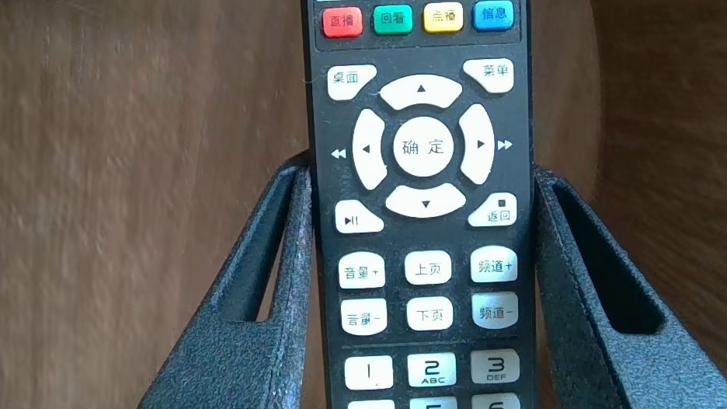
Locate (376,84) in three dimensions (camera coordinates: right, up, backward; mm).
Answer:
(3, 24, -102)

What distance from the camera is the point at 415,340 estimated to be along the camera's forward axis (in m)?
0.108

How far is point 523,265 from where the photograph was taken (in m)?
0.105

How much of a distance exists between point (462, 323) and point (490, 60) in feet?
0.180

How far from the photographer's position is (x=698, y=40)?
0.137 meters

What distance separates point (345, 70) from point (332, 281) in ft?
0.145

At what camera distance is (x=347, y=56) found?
0.102 meters

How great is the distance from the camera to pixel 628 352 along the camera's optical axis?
7.0cm

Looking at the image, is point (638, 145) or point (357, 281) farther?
point (638, 145)

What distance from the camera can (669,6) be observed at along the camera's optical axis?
0.144 metres

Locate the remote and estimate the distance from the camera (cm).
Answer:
[428,270], 10.7 cm

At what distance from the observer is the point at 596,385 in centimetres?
7.2

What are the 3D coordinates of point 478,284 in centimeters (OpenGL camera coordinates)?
(2.4, -1.7, -10.6)

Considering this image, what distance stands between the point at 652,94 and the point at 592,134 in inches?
1.23

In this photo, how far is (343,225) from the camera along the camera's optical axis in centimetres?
10.7

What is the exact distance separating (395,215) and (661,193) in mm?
104

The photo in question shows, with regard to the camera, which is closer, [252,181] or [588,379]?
[588,379]

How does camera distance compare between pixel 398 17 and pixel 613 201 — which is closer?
pixel 398 17
